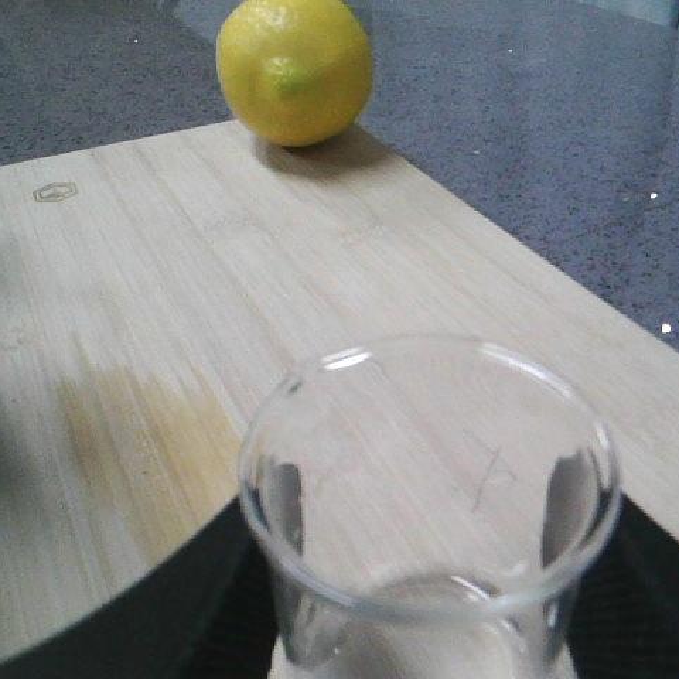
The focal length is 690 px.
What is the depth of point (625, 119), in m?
0.396
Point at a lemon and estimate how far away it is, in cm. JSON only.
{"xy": [294, 57], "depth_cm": 26.5}
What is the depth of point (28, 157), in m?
0.352
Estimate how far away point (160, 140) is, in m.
0.320
